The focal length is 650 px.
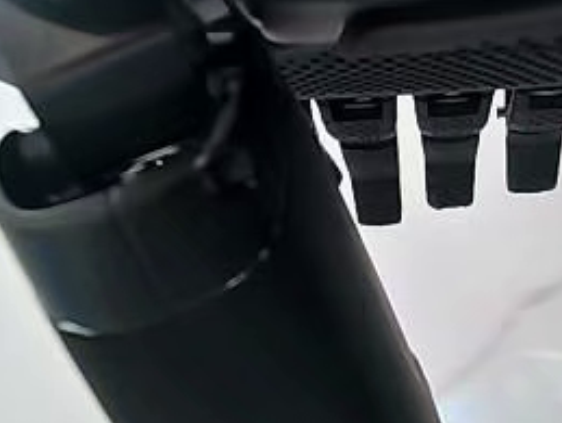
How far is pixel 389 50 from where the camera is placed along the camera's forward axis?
0.201 ft

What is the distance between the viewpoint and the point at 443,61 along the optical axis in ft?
0.23

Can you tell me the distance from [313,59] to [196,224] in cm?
2.1

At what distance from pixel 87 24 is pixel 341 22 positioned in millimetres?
22

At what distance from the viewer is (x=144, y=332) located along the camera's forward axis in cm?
6.6

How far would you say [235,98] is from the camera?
6.4 cm

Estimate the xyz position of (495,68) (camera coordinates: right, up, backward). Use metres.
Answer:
(0.025, 0.016, -0.073)

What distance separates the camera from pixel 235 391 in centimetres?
6.9

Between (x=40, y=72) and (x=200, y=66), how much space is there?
1.4cm

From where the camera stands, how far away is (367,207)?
16.8 cm

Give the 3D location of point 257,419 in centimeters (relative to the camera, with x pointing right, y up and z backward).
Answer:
(-0.2, -2.3, -7.0)

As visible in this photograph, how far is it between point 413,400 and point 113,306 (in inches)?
1.44

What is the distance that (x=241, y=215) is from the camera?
6.4cm

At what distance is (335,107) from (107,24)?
0.07 m

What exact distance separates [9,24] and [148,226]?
0.068ft

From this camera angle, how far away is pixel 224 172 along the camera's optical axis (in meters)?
0.06

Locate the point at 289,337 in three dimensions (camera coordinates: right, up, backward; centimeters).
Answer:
(0.1, -1.3, -6.8)

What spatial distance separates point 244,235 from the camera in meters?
0.06
